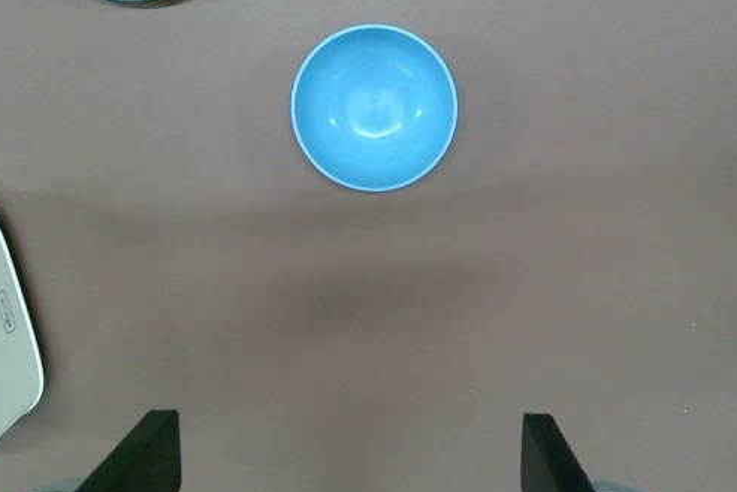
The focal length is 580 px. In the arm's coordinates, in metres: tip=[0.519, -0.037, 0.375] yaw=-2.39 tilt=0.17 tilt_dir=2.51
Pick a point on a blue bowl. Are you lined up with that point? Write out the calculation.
Blue bowl: at (374, 91)
Spot straight below the gripper: (364, 179)
Offset right in the image ~ 0.010 m
Offset up in the image ~ 0.072 m
Image right, in the arm's axes = (cos(yaw), sin(yaw)) = (cos(-2.39), sin(-2.39)) = (-0.731, -0.683)
Image up, in the arm's axes = (-sin(yaw), cos(yaw)) = (0.683, -0.731)
Move = offset right * image right + offset up * image up = 0.010 * (-0.731, -0.683) + 0.072 * (0.683, -0.731) = (0.042, -0.059) m
New position = tip + move = (0.519, -0.037) + (0.042, -0.059) = (0.561, -0.096) m
Length of the move = sqrt(0.042**2 + (-0.059)**2) = 0.072 m
Lined up (within 0.02 m)? 0.072 >= 0.02, so no
